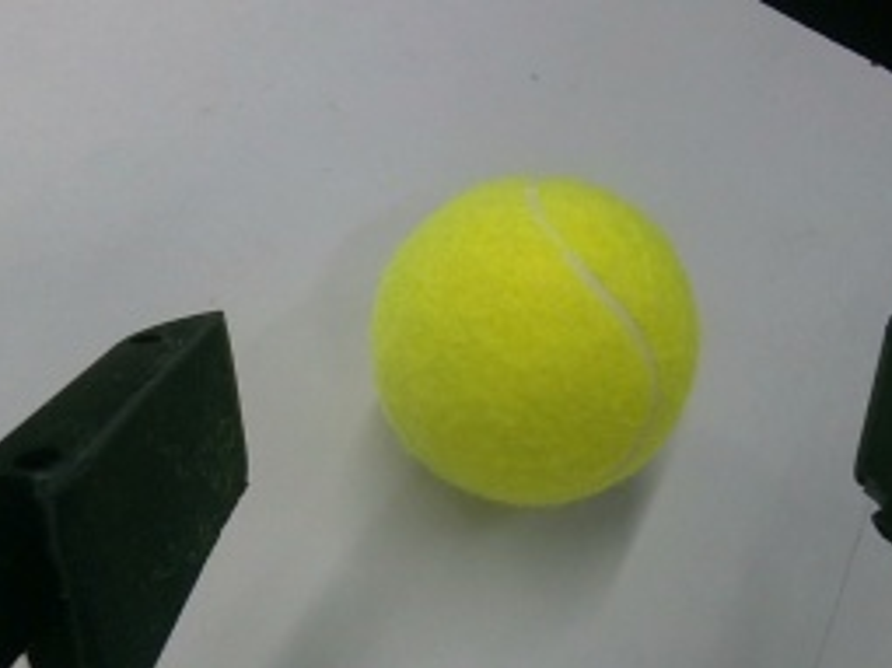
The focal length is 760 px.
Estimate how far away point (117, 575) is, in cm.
7.3
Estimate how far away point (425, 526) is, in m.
0.17
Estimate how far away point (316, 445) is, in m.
0.17
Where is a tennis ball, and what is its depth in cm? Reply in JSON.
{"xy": [536, 323], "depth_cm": 12.8}
